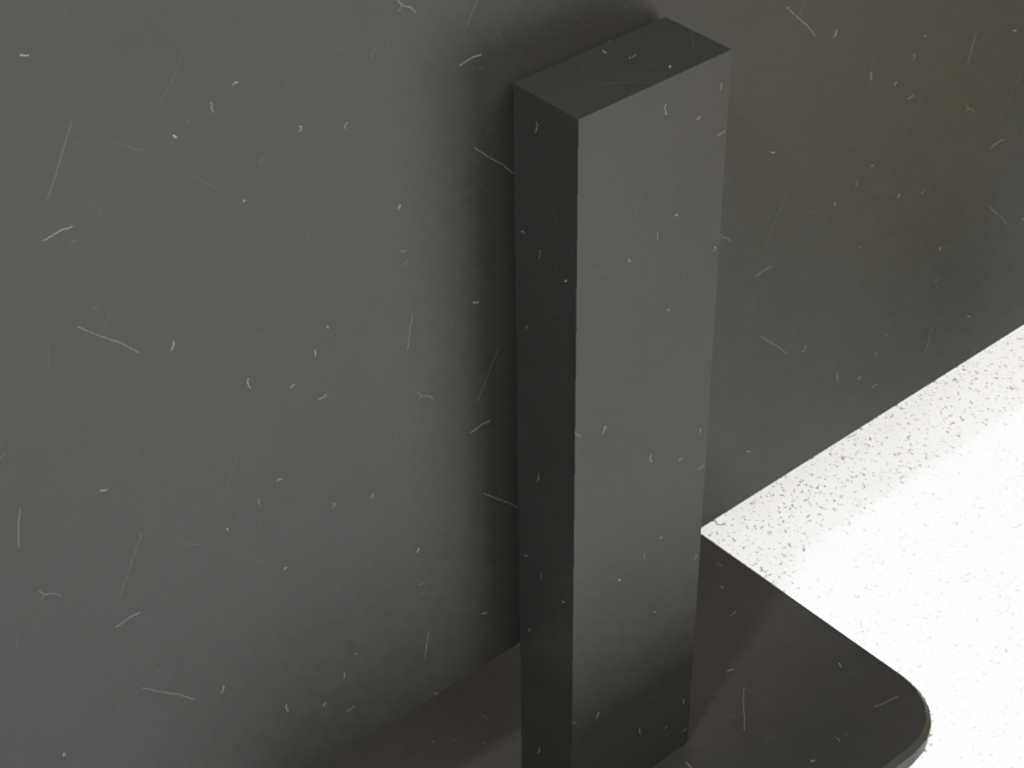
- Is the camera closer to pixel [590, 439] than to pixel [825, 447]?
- Yes
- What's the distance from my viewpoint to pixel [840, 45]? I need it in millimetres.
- 598 mm
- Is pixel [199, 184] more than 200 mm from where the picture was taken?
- Yes
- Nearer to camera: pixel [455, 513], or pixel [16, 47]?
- Pixel [16, 47]
